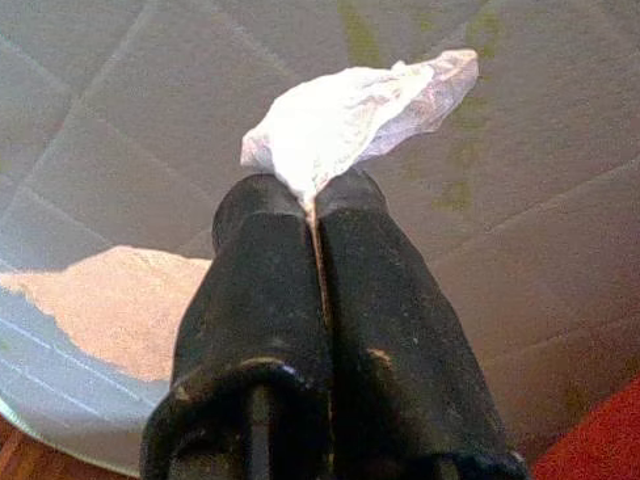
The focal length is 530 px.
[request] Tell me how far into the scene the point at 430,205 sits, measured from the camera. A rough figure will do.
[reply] About 0.26 m.
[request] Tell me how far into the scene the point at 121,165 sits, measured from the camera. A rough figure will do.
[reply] About 0.30 m.
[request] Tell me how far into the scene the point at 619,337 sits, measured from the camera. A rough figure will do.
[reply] About 0.30 m.
